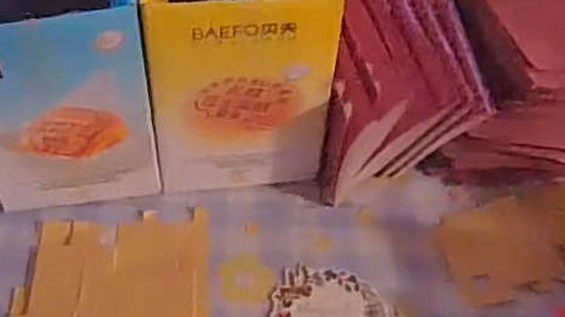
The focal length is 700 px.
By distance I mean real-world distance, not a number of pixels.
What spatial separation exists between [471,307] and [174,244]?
18.5 cm

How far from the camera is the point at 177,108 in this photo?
42.0cm

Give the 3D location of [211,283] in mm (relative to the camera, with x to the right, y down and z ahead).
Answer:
(-44, 78, 433)

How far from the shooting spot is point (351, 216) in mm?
477

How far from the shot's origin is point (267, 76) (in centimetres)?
41.0

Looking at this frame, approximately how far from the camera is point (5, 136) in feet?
1.330

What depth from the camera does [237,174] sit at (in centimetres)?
47.0

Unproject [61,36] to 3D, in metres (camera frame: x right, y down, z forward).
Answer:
(-0.118, -0.066, 0.363)

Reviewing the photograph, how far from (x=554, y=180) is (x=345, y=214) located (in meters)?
0.140

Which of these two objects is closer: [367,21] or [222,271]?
[222,271]

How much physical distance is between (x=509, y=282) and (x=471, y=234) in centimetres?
3.9

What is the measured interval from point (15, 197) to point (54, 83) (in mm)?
101

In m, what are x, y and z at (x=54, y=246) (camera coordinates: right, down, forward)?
(-0.149, 0.058, 0.443)

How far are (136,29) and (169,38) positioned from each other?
19 mm

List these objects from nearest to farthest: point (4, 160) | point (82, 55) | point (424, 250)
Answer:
point (82, 55), point (4, 160), point (424, 250)

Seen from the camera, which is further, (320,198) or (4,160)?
(320,198)

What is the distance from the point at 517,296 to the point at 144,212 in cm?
23.8

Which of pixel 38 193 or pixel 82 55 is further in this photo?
pixel 38 193

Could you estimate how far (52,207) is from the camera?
46.4 centimetres

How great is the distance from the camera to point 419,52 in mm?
481

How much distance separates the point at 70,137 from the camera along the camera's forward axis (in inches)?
16.59

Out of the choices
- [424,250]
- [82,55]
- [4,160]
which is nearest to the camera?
[82,55]

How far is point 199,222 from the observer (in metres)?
0.463
